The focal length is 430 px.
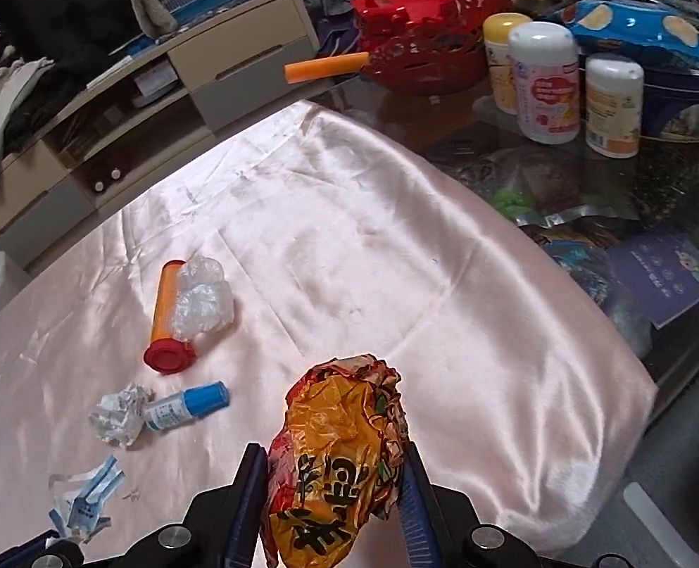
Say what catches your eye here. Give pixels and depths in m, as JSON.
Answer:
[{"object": "crumpled orange-and-red foil snack wrapper", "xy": [338, 466], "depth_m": 0.095}]

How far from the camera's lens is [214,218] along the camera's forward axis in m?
0.404

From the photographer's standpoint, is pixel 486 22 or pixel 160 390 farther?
pixel 486 22

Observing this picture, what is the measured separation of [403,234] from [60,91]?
149.5cm

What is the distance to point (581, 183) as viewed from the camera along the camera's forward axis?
1.019 feet

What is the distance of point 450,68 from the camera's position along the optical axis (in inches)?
15.58

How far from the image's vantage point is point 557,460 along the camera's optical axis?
175mm

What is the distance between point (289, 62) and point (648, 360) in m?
1.431

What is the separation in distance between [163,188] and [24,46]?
146.0 cm

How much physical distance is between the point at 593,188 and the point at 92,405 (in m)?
0.434

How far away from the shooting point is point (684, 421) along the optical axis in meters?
0.469

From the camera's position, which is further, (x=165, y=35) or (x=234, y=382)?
(x=165, y=35)

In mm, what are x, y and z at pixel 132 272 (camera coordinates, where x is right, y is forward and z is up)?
(-213, 392, 18)

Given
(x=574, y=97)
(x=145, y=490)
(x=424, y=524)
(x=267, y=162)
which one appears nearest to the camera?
(x=424, y=524)

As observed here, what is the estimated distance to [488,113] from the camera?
15.97 inches

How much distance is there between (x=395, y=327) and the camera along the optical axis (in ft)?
0.835

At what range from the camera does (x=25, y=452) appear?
0.278 metres

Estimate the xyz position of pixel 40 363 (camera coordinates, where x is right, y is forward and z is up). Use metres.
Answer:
(-0.312, 0.352, -0.069)
